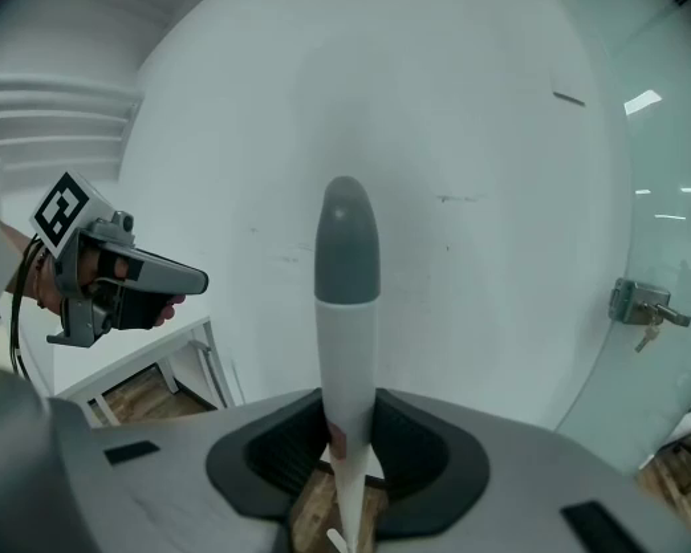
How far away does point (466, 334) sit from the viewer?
39.9 cm

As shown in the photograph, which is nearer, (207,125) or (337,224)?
(337,224)

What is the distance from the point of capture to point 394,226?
16.08 inches

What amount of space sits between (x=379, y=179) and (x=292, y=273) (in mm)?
315

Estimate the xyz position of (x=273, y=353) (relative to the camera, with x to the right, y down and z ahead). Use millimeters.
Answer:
(-240, 255, 622)

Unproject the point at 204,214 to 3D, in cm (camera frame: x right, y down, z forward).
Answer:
(-48.3, -22.0, 60.2)

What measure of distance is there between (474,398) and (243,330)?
2.459ft

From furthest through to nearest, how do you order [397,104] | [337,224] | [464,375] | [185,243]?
[185,243] > [464,375] > [397,104] > [337,224]

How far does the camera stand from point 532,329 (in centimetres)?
34.0

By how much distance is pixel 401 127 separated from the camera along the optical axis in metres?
0.358

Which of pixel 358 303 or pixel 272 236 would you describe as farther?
pixel 272 236

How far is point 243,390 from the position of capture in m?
0.766

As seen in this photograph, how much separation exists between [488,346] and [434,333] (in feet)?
0.440

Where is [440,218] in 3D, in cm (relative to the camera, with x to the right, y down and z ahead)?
(19.0, -11.8, 37.2)

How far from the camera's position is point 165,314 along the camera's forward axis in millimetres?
176

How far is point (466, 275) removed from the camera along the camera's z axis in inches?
14.82

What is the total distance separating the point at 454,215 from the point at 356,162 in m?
0.233

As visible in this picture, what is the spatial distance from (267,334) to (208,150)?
0.650 m

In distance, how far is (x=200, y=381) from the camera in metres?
0.902

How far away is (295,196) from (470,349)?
21.79 inches

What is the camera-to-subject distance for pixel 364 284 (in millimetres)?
70

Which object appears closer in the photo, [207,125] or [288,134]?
[288,134]

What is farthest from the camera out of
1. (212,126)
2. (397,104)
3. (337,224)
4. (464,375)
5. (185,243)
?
(185,243)
